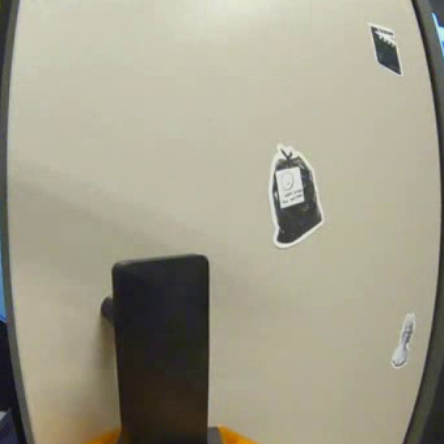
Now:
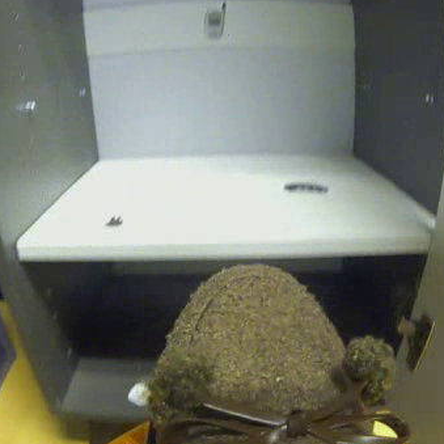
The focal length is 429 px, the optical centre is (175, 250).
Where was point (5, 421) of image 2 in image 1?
out of view
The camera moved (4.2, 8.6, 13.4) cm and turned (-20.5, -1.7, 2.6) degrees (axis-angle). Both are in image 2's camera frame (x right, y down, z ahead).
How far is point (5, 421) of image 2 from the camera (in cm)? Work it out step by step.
Match in image 1: out of view, so can't triangulate
Depth ≈ 52.1 cm
